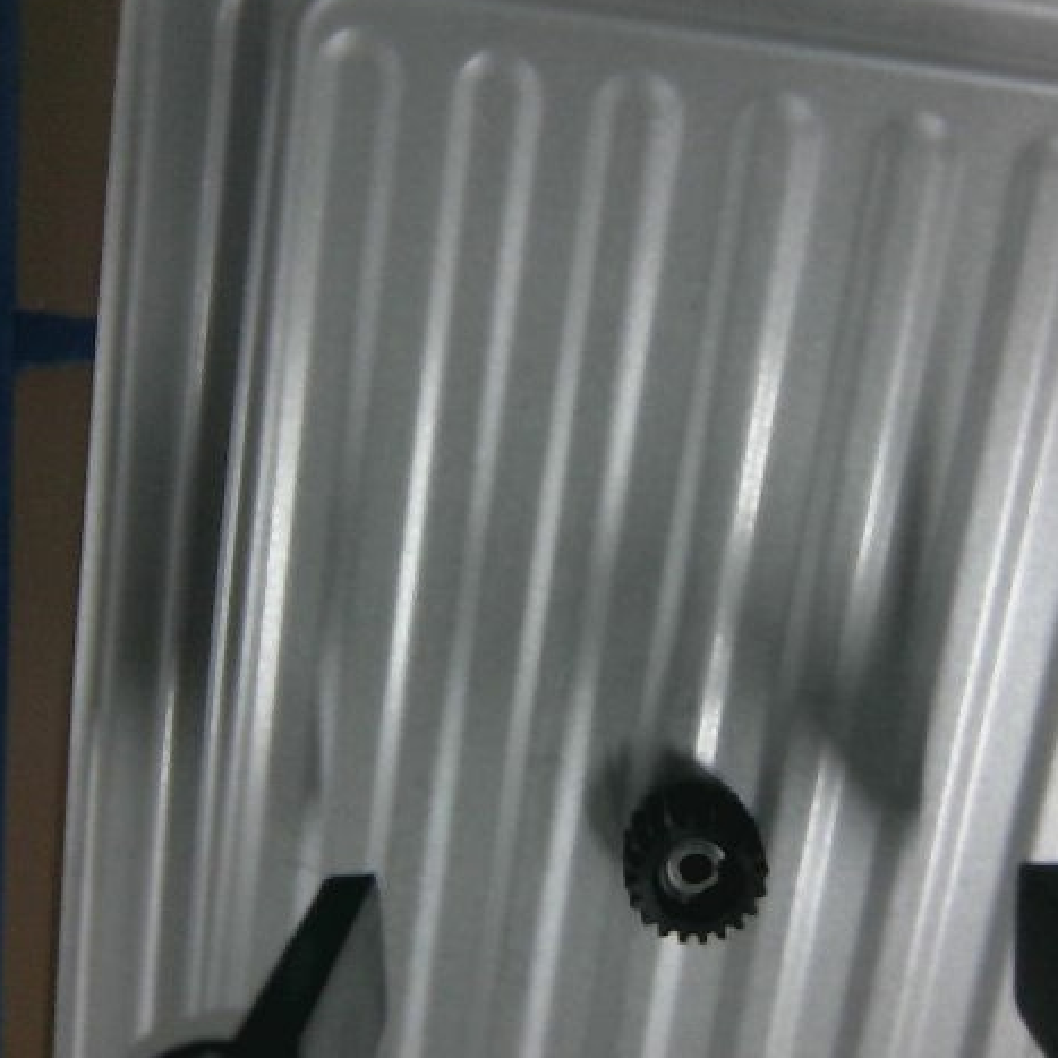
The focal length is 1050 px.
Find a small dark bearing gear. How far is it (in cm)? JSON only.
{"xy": [696, 871], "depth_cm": 16.0}
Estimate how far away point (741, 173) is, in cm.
15.3
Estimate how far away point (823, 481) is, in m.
0.159
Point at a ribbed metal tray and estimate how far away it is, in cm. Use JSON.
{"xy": [794, 384], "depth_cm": 15.7}
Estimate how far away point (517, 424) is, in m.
0.160
